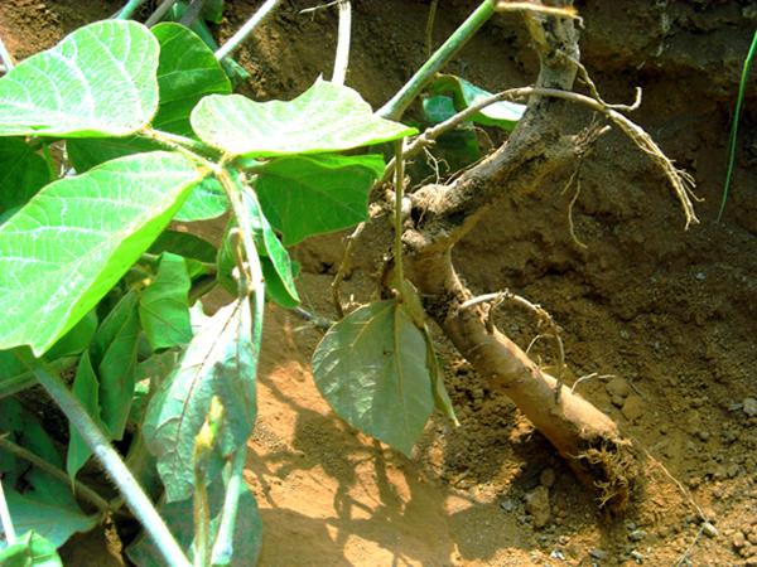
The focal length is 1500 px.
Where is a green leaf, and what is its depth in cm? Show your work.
Position in the image: (293, 122)
Opposite edges: (192, 122), (411, 127)
Size in pixels = √((411 − 192)² + (127 − 122)²) = 219 px
Physical size ≈ 12.0 cm
Distance from the camera = focal length × physical size ÷ size in pixels = 1500 × 12.0 ÷ 219 = 82.2 cm
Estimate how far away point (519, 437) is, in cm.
123.7
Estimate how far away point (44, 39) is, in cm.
124.5
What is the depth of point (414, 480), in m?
1.169
